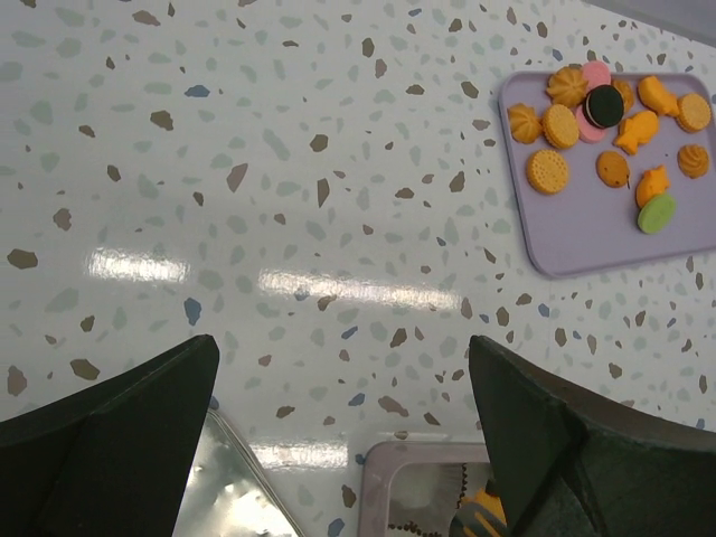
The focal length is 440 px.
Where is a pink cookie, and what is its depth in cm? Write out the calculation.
Location: (590, 134)
Edge pixels: (575, 116), (599, 141)
Apparent size = √((599 − 575)² + (141 − 116)²) = 35 px
Physical size ≈ 3.9 cm
Depth = focal length × physical size / apparent size = 440 × 3.9 / 35 = 49.0 cm
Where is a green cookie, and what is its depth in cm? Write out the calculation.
Location: (657, 213)
Edge pixels: (641, 229), (673, 198)
Apparent size = √((673 − 641)² + (229 − 198)²) = 45 px
Physical size ≈ 4.8 cm
Depth = focal length × physical size / apparent size = 440 × 4.8 / 45 = 46.9 cm
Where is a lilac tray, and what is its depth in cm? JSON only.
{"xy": [580, 229], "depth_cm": 46.4}
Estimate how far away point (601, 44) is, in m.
0.51
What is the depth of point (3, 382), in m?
0.30
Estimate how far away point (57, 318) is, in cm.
31.6
